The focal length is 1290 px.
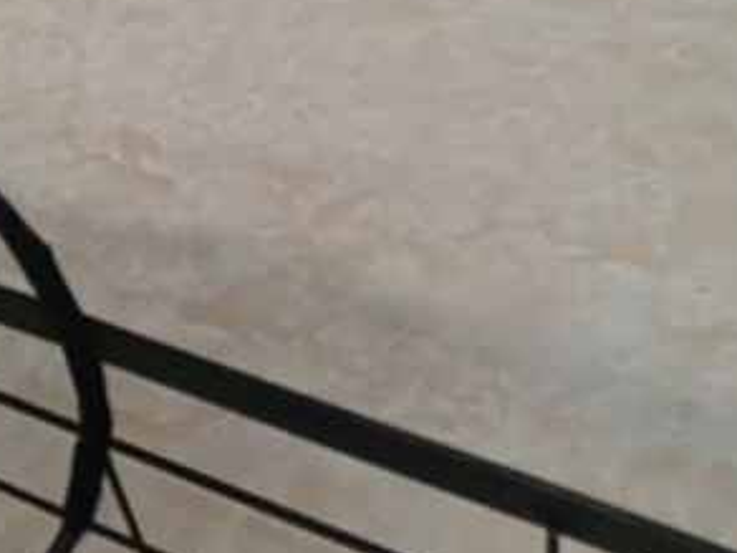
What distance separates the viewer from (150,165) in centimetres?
52.3

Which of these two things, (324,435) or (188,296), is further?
(188,296)

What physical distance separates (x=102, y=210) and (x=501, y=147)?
0.527ft

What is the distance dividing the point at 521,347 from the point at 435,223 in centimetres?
6.6

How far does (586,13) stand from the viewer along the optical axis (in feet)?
1.782

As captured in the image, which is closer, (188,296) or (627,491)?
(627,491)

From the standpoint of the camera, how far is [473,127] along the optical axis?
509 millimetres

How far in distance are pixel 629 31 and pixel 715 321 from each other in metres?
0.154

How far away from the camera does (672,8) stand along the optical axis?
0.537 meters

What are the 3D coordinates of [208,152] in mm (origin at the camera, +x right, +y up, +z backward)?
(-66, 51, -523)

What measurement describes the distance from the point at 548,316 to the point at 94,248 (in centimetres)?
18.0

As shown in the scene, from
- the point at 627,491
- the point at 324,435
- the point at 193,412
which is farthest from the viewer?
the point at 193,412

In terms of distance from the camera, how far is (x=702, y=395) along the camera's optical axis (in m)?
0.415

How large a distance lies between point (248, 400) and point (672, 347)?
0.220 meters

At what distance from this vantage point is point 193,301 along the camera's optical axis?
1.549ft

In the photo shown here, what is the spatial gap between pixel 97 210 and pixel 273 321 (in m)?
0.100

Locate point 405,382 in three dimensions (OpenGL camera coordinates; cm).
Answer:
(1.2, -3.6, -43.5)

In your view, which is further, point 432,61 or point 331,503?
point 432,61

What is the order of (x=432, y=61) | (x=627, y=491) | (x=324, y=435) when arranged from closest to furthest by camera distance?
(x=324, y=435) → (x=627, y=491) → (x=432, y=61)

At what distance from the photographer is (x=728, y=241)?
1.488 feet

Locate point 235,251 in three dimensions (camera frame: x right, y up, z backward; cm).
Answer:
(-5.0, 1.0, -48.6)

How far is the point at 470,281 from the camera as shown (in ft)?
1.506

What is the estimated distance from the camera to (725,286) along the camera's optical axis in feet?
1.446
